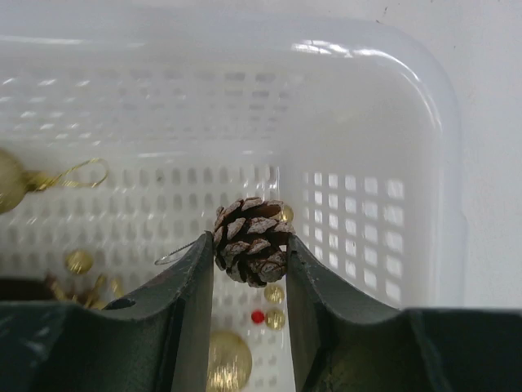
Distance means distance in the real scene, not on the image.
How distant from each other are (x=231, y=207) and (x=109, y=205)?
3.44 inches

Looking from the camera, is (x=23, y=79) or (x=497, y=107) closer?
(x=23, y=79)

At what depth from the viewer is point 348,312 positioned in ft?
0.220

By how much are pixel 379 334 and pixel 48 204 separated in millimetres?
198

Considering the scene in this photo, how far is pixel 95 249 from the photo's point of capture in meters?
0.191

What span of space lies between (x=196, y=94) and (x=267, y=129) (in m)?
0.057

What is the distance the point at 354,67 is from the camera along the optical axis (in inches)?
4.07

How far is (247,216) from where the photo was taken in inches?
5.66

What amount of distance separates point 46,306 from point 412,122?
111 millimetres

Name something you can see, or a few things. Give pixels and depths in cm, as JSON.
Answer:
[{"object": "loose pinecone", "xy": [251, 238], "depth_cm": 13.7}, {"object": "gold bauble", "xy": [227, 359], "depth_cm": 18.2}]

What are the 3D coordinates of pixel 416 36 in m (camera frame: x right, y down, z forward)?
(0.101, -0.106, 0.206)

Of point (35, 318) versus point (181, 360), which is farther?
point (181, 360)

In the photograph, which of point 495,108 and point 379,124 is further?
point 495,108

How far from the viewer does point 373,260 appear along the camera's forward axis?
5.37 inches

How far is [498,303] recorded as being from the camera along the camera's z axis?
24.1cm

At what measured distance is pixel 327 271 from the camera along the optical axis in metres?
0.099

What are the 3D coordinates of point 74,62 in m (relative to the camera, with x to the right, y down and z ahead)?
(-0.056, -0.041, 0.096)

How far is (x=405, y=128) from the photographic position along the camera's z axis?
11.1 centimetres
